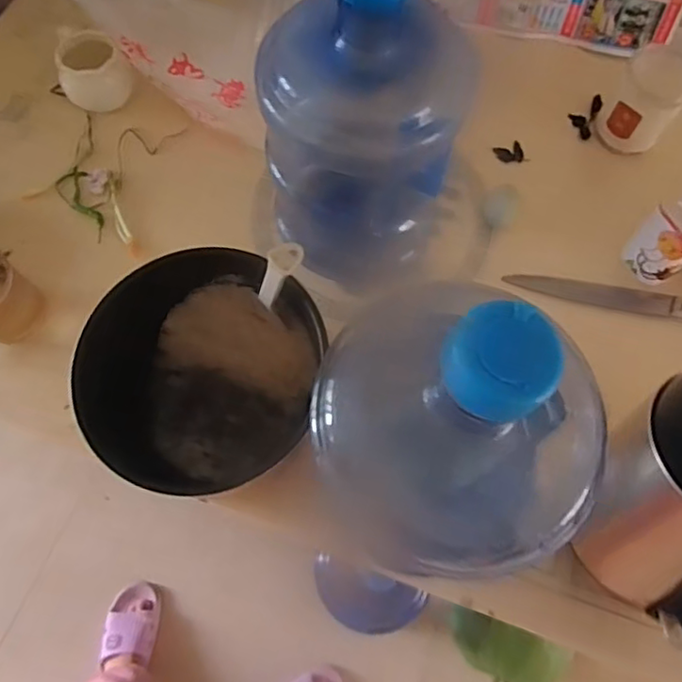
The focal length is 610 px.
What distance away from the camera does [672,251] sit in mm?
663

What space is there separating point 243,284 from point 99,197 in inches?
10.91

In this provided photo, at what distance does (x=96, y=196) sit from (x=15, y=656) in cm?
105.4

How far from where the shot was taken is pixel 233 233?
0.770 meters

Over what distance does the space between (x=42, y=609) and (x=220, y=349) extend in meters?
1.009

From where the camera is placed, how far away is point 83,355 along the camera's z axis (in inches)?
22.81

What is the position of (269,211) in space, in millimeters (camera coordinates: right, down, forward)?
(-92, -170, 762)

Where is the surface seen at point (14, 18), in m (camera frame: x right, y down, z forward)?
(-0.510, -0.506, 0.889)

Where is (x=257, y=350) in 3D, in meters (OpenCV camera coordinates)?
(-0.091, 0.007, 0.661)

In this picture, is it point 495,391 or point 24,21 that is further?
point 24,21

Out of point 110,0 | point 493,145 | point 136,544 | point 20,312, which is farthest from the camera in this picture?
point 136,544

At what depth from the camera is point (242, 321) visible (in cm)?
65.8

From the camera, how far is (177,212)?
0.770 meters

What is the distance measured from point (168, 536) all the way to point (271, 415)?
2.910 ft

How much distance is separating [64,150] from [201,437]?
0.456m

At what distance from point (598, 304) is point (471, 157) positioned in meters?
0.256

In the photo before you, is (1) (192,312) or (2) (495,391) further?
(1) (192,312)

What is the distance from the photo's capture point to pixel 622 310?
0.755 m

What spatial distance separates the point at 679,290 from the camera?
0.724m

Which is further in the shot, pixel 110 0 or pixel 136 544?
pixel 136 544

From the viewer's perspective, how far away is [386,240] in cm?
69.6

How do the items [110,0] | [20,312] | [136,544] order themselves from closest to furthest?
1. [110,0]
2. [20,312]
3. [136,544]

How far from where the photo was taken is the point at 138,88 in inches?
33.07
